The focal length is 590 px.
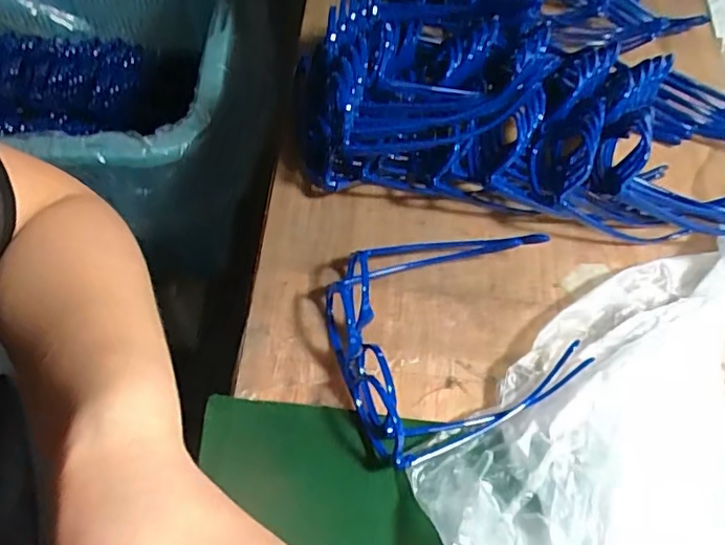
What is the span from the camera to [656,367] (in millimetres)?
348

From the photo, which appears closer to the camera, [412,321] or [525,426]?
[525,426]

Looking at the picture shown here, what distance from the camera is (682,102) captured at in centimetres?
46.5

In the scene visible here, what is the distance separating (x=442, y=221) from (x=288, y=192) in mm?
116

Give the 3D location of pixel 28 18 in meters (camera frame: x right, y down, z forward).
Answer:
(-0.522, -0.397, 0.920)

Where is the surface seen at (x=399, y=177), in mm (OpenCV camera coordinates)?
(26, -67, 417)

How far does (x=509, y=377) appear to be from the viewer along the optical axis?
0.363 m

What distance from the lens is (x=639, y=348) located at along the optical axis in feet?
1.153

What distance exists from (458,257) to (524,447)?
0.450 feet

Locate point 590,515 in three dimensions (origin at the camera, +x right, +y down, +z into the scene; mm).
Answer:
(119, 127, 307)

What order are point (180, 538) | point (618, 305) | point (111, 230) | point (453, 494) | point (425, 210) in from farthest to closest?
point (425, 210) → point (618, 305) → point (453, 494) → point (111, 230) → point (180, 538)

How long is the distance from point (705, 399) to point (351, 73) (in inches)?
11.62

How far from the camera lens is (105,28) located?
93.4cm

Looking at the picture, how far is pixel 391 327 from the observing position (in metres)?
0.392

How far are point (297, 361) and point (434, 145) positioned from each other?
166 mm

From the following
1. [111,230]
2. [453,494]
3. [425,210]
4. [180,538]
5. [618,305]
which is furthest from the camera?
[425,210]

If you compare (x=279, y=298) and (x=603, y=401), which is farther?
(x=279, y=298)

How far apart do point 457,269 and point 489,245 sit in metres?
0.029

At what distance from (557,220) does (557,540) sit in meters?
0.221

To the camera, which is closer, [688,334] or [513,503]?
[513,503]

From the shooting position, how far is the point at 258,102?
870 mm

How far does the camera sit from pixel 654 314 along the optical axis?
0.360 meters

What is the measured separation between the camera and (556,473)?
0.325m
